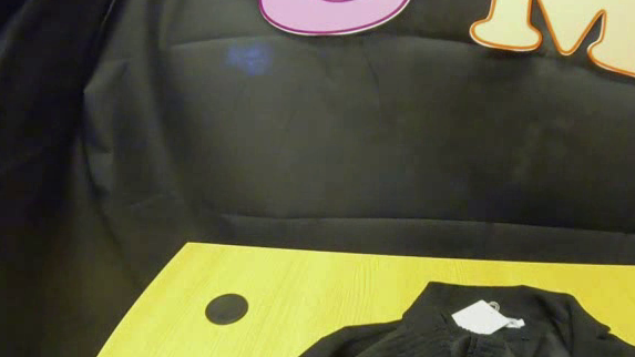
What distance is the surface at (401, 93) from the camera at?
50.8 cm.
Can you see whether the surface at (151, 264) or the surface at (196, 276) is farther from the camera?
The surface at (151, 264).
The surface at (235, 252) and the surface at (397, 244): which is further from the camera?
The surface at (397, 244).
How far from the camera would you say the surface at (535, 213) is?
50.4 cm.
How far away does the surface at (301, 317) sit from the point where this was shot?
32.7 cm.
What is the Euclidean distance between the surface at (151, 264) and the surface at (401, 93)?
62.8 cm.
